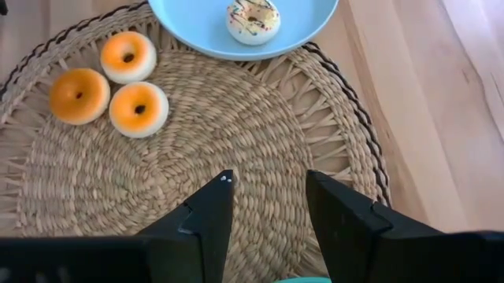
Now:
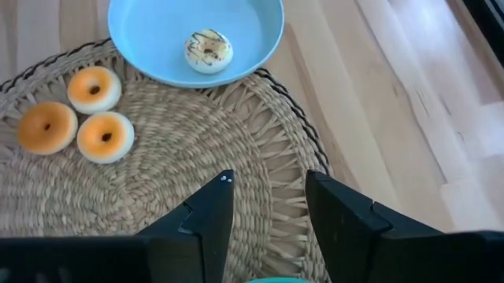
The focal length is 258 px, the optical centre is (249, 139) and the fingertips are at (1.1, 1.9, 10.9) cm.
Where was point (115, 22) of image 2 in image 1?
out of view
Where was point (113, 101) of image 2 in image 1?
[147, 71]
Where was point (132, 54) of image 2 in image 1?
[169, 19]
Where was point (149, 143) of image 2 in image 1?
[183, 119]
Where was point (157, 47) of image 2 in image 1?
[195, 13]
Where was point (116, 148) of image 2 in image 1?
[149, 122]
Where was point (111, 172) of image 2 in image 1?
[143, 147]
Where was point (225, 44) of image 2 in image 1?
[273, 12]
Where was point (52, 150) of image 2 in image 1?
[83, 120]
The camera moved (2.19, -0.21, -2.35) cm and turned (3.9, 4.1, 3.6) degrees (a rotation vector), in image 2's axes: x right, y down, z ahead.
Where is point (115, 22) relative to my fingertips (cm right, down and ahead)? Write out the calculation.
In image 1: out of view, so can't triangulate
Depth ≈ 26.8 cm
Right of the camera ≈ -14.1 cm
Down from the camera ≈ -12.4 cm
Offset = (right, down, depth) − fingertips = (-14.1, -12.4, 26.8) − (1.1, 1.9, 10.9) = (-15.2, -14.3, 15.9) cm
Between the fingers? no
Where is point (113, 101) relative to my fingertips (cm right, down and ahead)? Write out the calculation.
In image 1: (147, 71)
Lens distortion: small, but the parallax is too slight for a reliable depth
Depth ≈ 24.3 cm
Right of the camera ≈ -13.0 cm
Down from the camera ≈ -3.6 cm
Offset = (right, down, depth) − fingertips = (-13.0, -3.6, 24.3) − (1.1, 1.9, 10.9) = (-14.1, -5.5, 13.4) cm
Between the fingers? no
